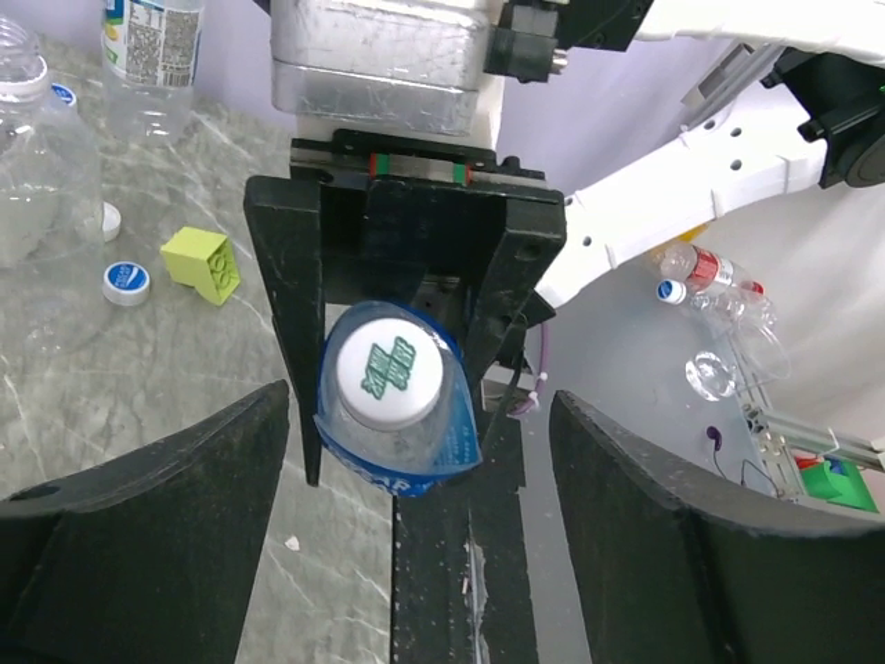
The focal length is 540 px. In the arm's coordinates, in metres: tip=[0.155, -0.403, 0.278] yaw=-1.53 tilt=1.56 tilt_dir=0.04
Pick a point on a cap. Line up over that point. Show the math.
Cap: at (389, 370)
Going straight down, the gripper lands at: (419, 399)
Gap right in the picture ≈ -0.011 m
Gap up in the picture ≈ 0.004 m
Picture right, in the arm's axes = (cos(yaw), sin(yaw)) = (cos(-1.53), sin(-1.53)) = (0.041, -0.999)
Picture up, in the arm's axes = (-sin(yaw), cos(yaw)) = (0.999, 0.041)
Move = gap right * picture right + gap up * picture up = -0.011 * (0.041, -0.999) + 0.004 * (0.999, 0.041) = (0.004, 0.011) m
New position = tip + move = (0.155, -0.403) + (0.004, 0.011) = (0.159, -0.392) m
Distance to move = sqrt(0.004^2 + 0.011^2) = 0.012 m
Lined up to begin with (within 0.02 m)? 0.012 < 0.02, so yes
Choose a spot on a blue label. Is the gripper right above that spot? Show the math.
Blue label: at (127, 277)
Going straight down, the gripper lands at: (419, 399)
Gap right in the picture ≈ -0.135 m
Gap up in the picture ≈ 0.195 m
Picture right, in the arm's axes = (cos(yaw), sin(yaw)) = (cos(-1.53), sin(-1.53)) = (0.041, -0.999)
Picture up, in the arm's axes = (-sin(yaw), cos(yaw)) = (0.999, 0.041)
Move = gap right * picture right + gap up * picture up = -0.135 * (0.041, -0.999) + 0.195 * (0.999, 0.041) = (0.189, 0.143) m
New position = tip + move = (0.155, -0.403) + (0.189, 0.143) = (0.344, -0.260) m
Distance to move = sqrt(0.189^2 + 0.143^2) = 0.237 m
Lined up (within 0.02 m)? 0.237 >= 0.02, so no
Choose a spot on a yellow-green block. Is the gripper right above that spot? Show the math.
Yellow-green block: at (198, 256)
Going straight down, the gripper lands at: (419, 399)
Gap right in the picture ≈ -0.093 m
Gap up in the picture ≈ 0.211 m
Picture right, in the arm's axes = (cos(yaw), sin(yaw)) = (cos(-1.53), sin(-1.53)) = (0.041, -0.999)
Picture up, in the arm's axes = (-sin(yaw), cos(yaw)) = (0.999, 0.041)
Move = gap right * picture right + gap up * picture up = -0.093 * (0.041, -0.999) + 0.211 * (0.999, 0.041) = (0.207, 0.102) m
New position = tip + move = (0.155, -0.403) + (0.207, 0.102) = (0.362, -0.301) m
Distance to move = sqrt(0.207^2 + 0.102^2) = 0.231 m
Lined up (within 0.02 m)? 0.231 >= 0.02, so no
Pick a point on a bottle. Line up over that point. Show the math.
Bottle: at (152, 38)
Going straight down, the gripper lands at: (419, 399)
Gap right in the picture ≈ -0.172 m
Gap up in the picture ≈ 0.337 m
Picture right, in the arm's axes = (cos(yaw), sin(yaw)) = (cos(-1.53), sin(-1.53)) = (0.041, -0.999)
Picture up, in the arm's axes = (-sin(yaw), cos(yaw)) = (0.999, 0.041)
Move = gap right * picture right + gap up * picture up = -0.172 * (0.041, -0.999) + 0.337 * (0.999, 0.041) = (0.330, 0.186) m
New position = tip + move = (0.155, -0.403) + (0.330, 0.186) = (0.485, -0.217) m
Distance to move = sqrt(0.330^2 + 0.186^2) = 0.379 m
Lined up to begin with (within 0.02 m)? 0.379 >= 0.02, so no
